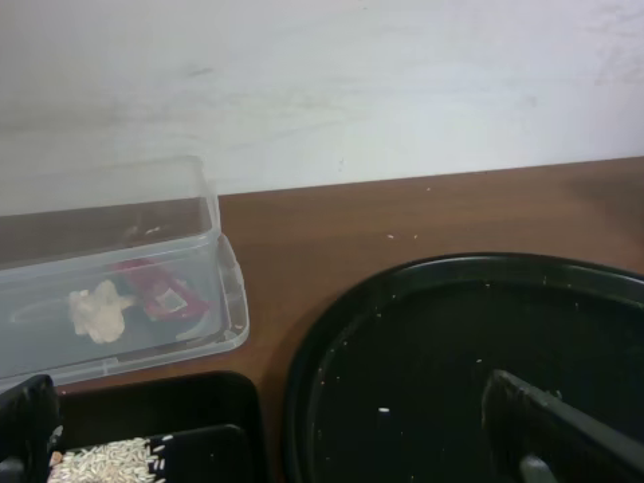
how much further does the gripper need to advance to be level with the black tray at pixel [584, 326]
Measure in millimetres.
Something like 211 millimetres.
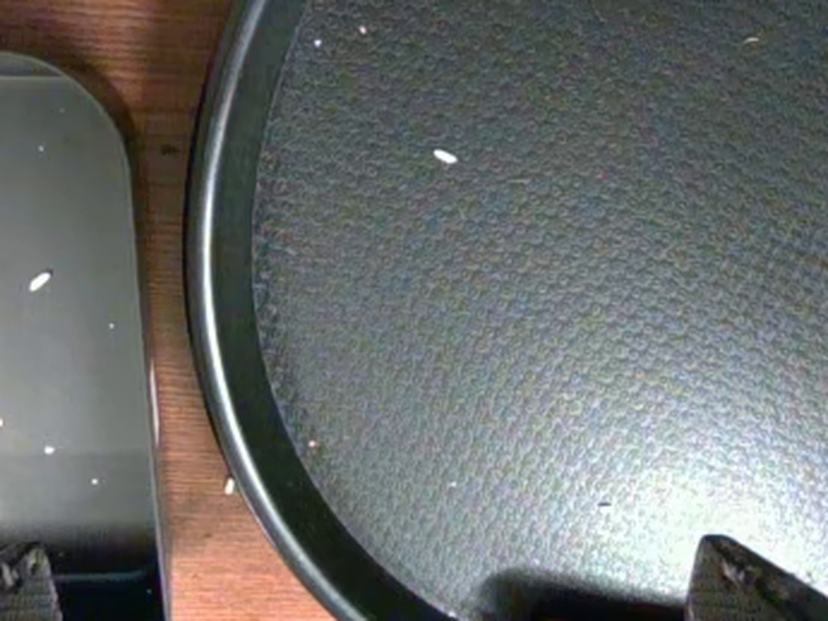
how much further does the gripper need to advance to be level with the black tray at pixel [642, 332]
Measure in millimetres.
Something like 147 millimetres.
